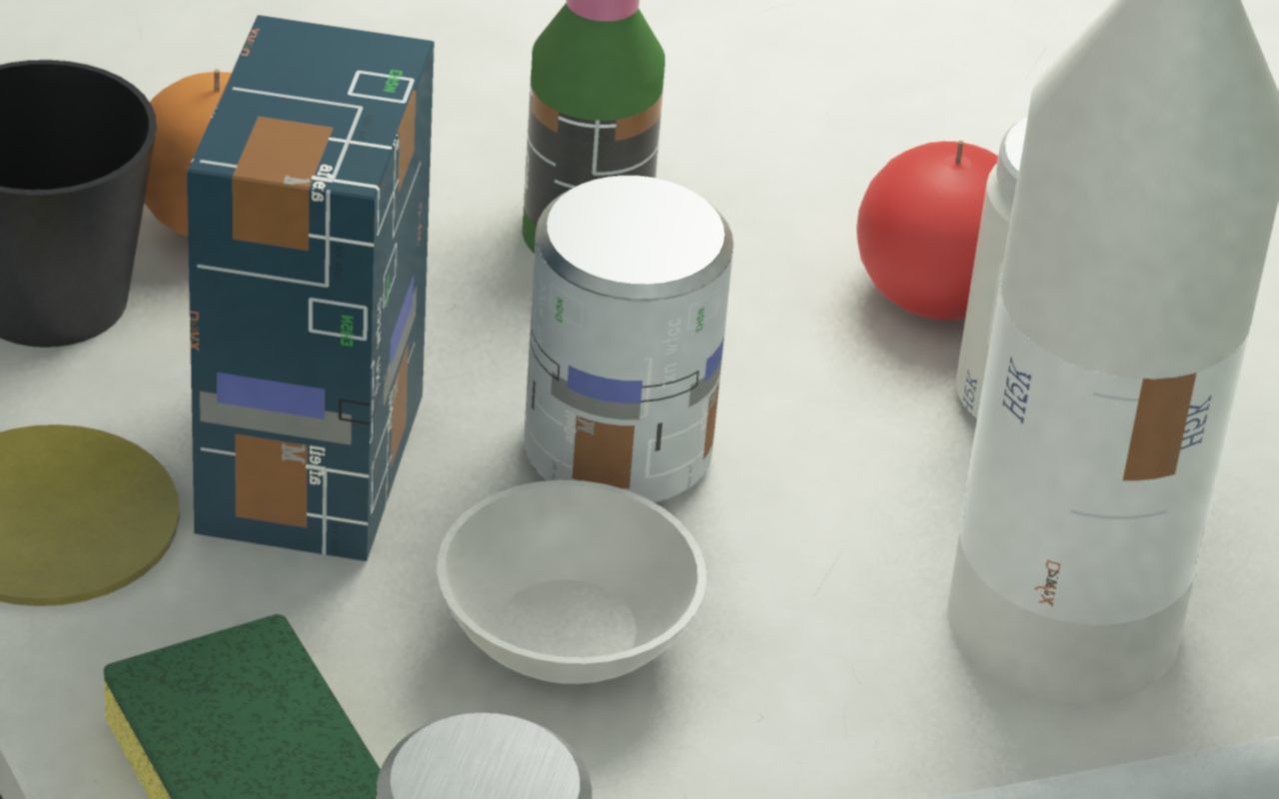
(1) What width must the gripper clear to close on the bowl at x=571, y=579, in meters? Reply in plain English.
Solution: To grasp the bowl at x=571, y=579, the gripper must open about 0.10 metres.
(2) how long the can at x=627, y=336 in real life
In meters, please. Reply in plain English.
Solution: The longest measurement of the can at x=627, y=336 is around 0.12 metres.
(3) Let's figure out how wide the can at x=627, y=336 is. In meters, please. Reply in plain English.
Solution: The can at x=627, y=336 is approximately 0.07 metres in width.
